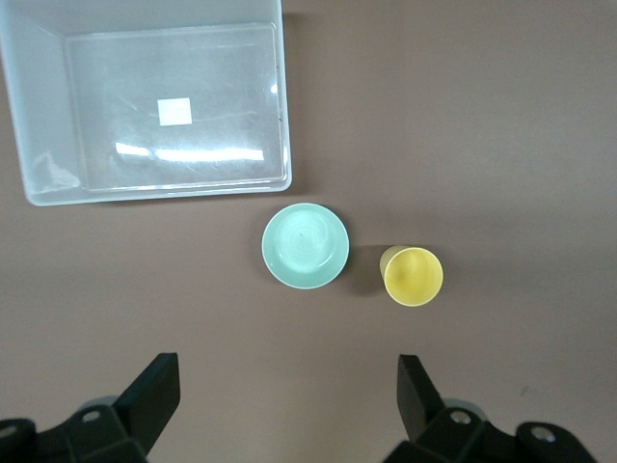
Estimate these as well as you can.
Question: pos of the white sticker relative to cam, x right, y down, z forward, in millimeters
Answer: (-194, -176, 527)

Question: x, y, z in millimeters of the yellow cup relative to the camera (x right, y down, z forward)?
Answer: (142, 52, 528)

